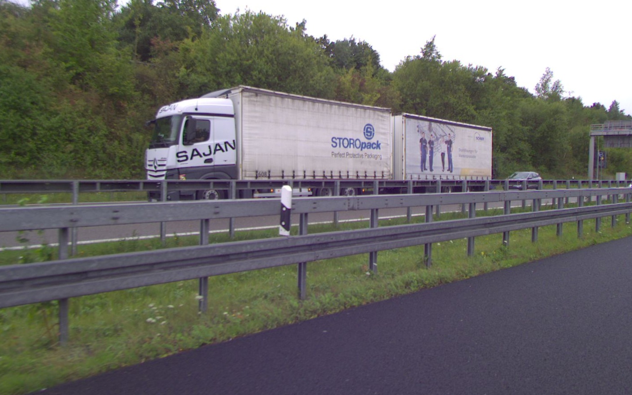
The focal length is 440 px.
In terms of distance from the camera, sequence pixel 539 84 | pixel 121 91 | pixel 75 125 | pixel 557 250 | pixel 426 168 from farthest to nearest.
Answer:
pixel 539 84 → pixel 121 91 → pixel 75 125 → pixel 426 168 → pixel 557 250

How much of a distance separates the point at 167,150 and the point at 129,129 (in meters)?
13.4

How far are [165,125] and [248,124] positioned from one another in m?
2.98

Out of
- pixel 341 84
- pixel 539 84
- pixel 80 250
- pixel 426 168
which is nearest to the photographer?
pixel 80 250

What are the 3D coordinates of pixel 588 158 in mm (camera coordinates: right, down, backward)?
(43111, -5834, -68133)

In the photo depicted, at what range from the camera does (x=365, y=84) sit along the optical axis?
152ft

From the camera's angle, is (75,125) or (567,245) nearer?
(567,245)

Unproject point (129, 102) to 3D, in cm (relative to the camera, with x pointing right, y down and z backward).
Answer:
(-1284, -633, -3081)

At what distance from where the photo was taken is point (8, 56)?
2390cm

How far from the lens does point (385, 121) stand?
63.9ft

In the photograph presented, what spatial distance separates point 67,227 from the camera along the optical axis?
4.00 m

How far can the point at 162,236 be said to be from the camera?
25.7 feet

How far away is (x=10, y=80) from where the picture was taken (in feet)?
73.3

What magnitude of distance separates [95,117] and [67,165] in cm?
329

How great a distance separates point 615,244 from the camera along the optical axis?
9.66 meters

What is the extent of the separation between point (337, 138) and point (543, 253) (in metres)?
10.4

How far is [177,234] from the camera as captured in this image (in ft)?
25.8

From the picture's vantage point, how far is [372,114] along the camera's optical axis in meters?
19.0

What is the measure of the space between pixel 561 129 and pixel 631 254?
55.4m

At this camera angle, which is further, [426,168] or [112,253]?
[426,168]

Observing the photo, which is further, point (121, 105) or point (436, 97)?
point (436, 97)

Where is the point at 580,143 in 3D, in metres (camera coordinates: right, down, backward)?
(40.51, -7.89, -66.09)

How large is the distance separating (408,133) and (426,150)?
1.57 m
